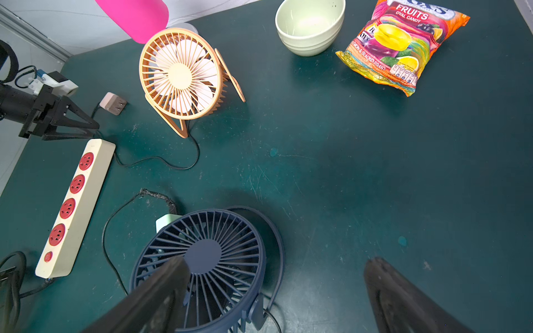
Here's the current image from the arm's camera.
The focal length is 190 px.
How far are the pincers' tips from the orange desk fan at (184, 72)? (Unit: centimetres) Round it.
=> 32
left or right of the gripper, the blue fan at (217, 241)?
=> left
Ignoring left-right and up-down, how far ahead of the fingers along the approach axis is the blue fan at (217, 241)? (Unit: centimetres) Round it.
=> 9
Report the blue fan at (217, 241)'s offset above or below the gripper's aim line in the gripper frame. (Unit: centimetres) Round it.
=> down 8
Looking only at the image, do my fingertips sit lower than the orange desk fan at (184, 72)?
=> yes
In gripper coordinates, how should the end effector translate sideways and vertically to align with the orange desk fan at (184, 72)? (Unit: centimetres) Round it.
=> left 15; up 7
